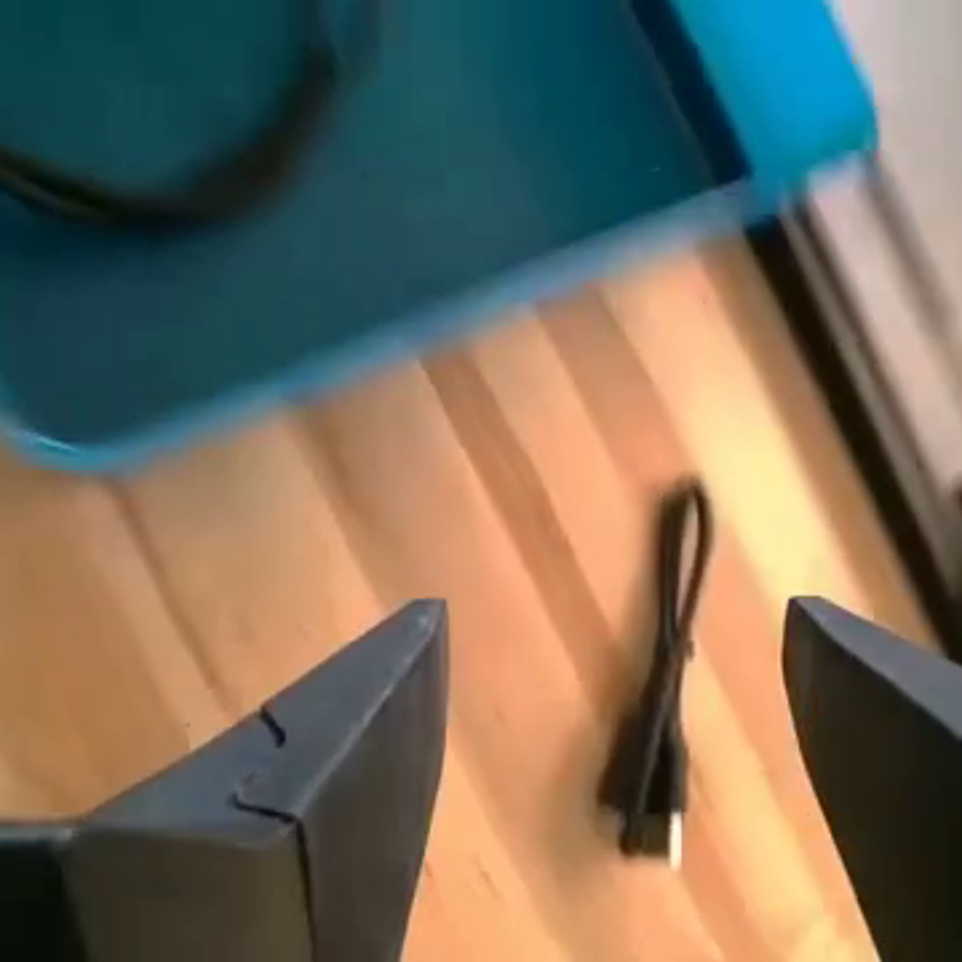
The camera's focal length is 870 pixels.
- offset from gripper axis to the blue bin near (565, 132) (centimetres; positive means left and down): +1, -6
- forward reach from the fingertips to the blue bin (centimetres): 21
